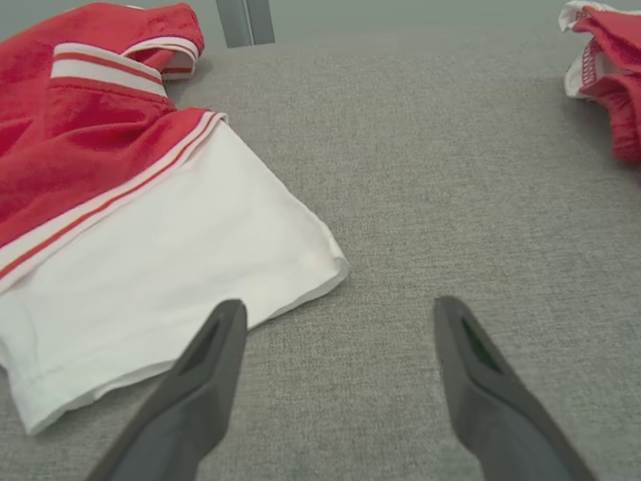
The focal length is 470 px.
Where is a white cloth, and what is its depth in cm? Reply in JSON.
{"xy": [213, 238], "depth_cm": 19.3}
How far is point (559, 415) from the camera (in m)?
0.144
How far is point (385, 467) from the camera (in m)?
0.140
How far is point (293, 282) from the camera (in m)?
0.178
